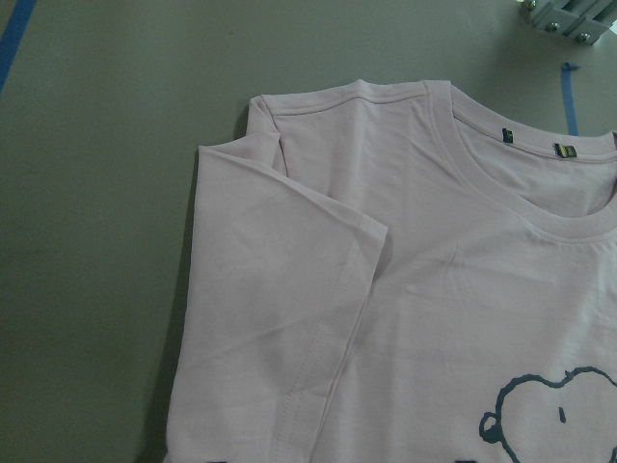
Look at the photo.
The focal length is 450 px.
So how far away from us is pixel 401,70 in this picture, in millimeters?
332

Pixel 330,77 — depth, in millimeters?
312

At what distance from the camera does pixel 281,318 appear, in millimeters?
245

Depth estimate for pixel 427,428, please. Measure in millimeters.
247

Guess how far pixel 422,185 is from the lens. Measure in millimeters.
301

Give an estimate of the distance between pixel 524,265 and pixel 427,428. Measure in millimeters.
131

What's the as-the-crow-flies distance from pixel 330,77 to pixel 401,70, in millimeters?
59

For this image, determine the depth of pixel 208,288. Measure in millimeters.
239

